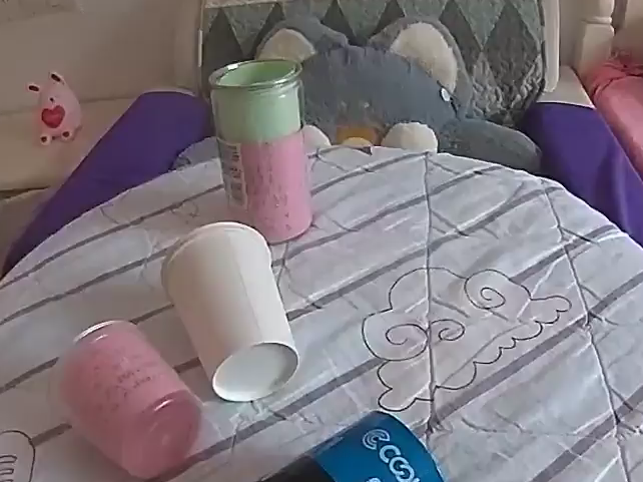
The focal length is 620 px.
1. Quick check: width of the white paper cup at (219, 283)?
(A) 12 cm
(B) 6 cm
(B) 6 cm
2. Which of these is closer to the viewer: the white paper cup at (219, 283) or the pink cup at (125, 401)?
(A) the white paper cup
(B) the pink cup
(B) the pink cup
